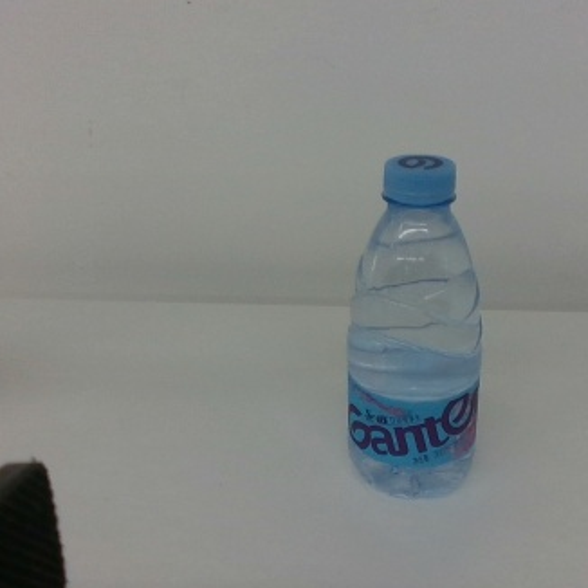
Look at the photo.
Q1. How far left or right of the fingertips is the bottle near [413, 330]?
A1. Right: 2.9 centimeters

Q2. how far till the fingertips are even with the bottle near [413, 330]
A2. 22.5 centimeters

